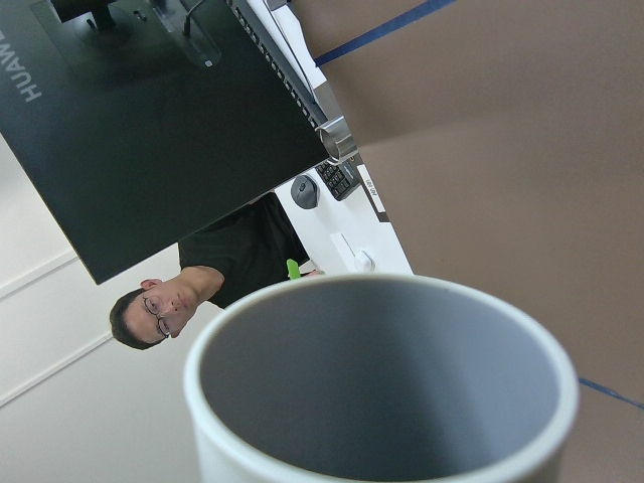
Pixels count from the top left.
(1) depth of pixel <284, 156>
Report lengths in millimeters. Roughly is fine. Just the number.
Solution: 592
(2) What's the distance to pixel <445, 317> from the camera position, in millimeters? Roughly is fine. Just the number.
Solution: 147
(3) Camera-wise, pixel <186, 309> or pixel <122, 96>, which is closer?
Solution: pixel <122, 96>
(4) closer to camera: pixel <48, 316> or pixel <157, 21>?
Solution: pixel <157, 21>
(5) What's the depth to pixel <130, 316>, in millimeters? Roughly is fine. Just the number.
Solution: 1382
